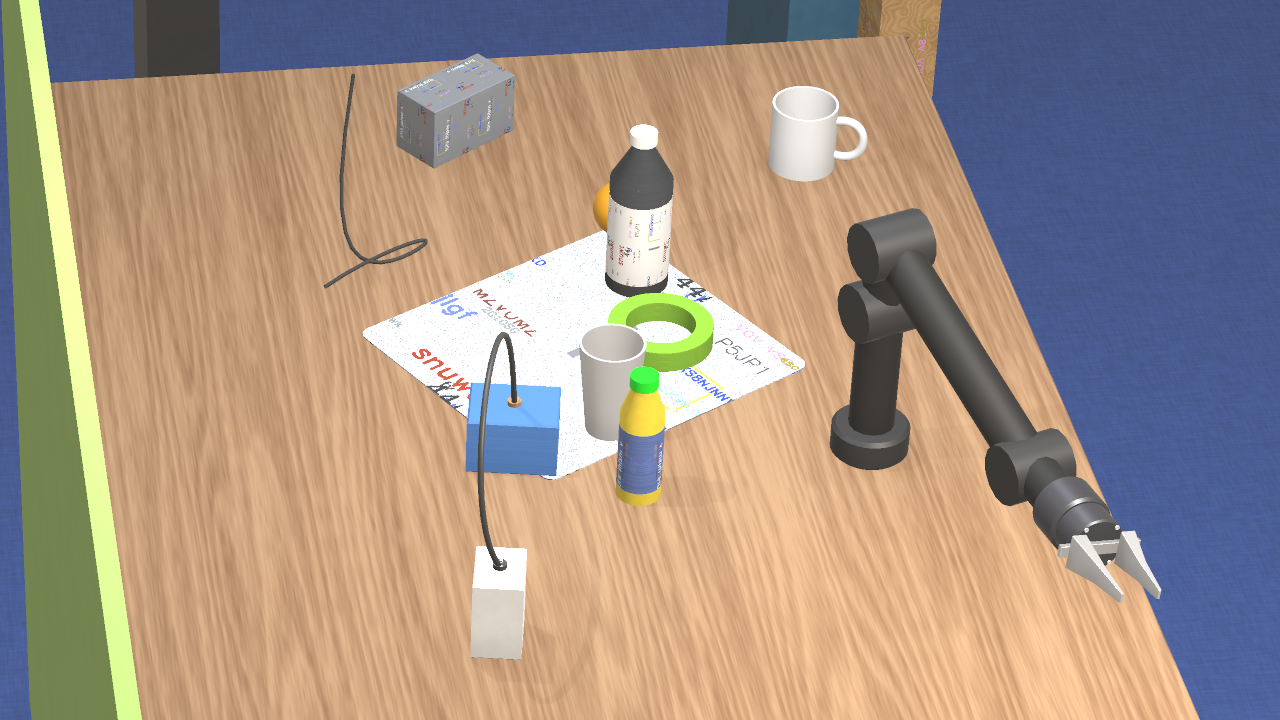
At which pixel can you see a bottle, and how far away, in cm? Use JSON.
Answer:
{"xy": [641, 440], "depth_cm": 469.3}

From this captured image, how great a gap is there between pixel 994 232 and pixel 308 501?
235.9 cm

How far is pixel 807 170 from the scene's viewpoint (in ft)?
17.219

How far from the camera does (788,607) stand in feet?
15.140

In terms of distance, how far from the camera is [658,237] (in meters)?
5.009

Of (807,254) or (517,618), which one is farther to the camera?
(807,254)

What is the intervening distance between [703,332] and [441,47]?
2.369 meters

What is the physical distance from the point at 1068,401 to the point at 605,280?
1617 millimetres

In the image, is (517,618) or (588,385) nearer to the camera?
(517,618)

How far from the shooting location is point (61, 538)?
4.700 meters

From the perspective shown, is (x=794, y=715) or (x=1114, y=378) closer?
(x=794, y=715)

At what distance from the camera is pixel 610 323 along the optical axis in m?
4.962

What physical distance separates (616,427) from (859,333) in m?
0.285

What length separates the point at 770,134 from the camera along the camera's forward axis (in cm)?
526.1

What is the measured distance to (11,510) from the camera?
622.3 cm

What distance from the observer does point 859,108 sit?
539.0cm

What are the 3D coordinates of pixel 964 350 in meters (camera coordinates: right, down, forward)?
(0.326, -0.010, 4.619)

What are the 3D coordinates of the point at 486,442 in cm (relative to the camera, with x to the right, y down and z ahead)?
(-15.8, 8.5, 474.9)
